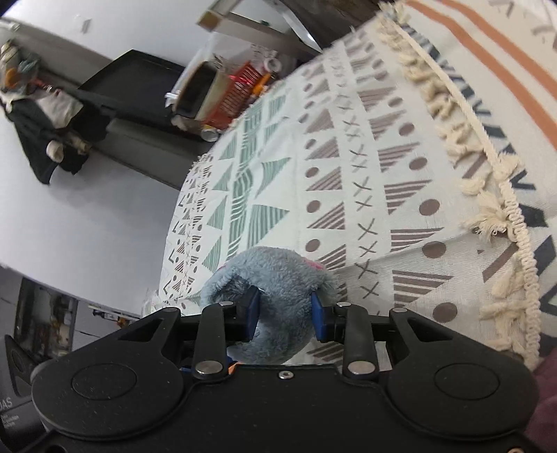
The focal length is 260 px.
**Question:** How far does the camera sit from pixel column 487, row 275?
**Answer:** Around 12.4 cm.

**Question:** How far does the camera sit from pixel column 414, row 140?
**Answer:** Around 20.5 cm.

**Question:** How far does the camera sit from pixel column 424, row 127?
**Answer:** Around 20.1 cm.

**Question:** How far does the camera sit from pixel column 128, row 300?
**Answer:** Around 126.8 cm.

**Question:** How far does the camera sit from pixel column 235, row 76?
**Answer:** Around 56.5 cm.

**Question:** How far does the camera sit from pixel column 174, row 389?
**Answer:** Around 4.6 cm.

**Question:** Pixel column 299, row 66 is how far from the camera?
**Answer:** Around 57.6 cm.

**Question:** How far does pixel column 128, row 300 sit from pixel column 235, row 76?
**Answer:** Around 131.3 cm.

